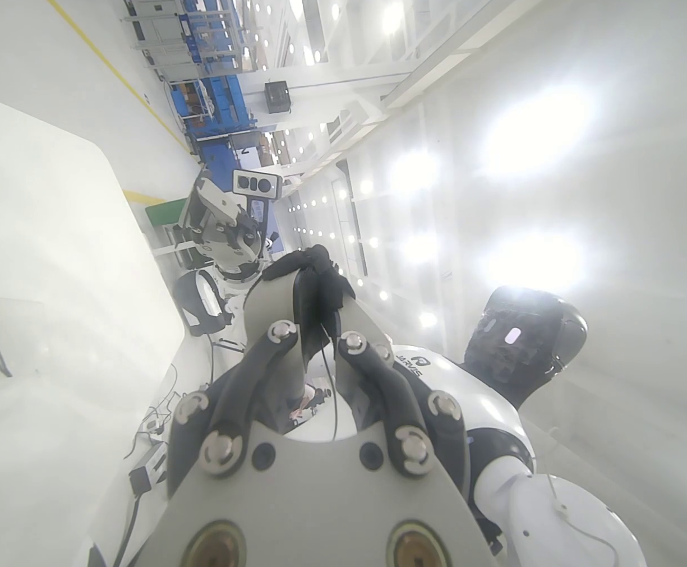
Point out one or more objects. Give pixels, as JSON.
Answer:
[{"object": "thin dark strand", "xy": [334, 396]}]

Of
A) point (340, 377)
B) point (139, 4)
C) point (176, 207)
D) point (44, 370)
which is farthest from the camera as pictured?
point (139, 4)

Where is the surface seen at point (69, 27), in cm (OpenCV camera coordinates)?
(-224.8, -209.1, 181.3)

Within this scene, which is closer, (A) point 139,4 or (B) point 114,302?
(B) point 114,302

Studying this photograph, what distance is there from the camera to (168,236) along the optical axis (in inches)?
100.40

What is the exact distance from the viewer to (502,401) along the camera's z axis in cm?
48.9

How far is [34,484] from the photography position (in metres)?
0.27

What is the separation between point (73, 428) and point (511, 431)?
652 millimetres

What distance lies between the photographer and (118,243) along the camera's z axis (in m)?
0.57

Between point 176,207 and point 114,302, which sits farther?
point 176,207

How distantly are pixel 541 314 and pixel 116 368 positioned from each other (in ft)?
2.75

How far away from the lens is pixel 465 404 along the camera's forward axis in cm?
43.6

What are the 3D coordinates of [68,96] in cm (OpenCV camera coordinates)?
(-195.8, -132.8, 158.4)

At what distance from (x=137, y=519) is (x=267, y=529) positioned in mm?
1944

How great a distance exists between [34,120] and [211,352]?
9.512 feet

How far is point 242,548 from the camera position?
46 millimetres

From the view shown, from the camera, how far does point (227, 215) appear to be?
0.24m

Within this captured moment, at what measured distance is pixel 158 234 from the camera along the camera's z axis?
7.889 ft
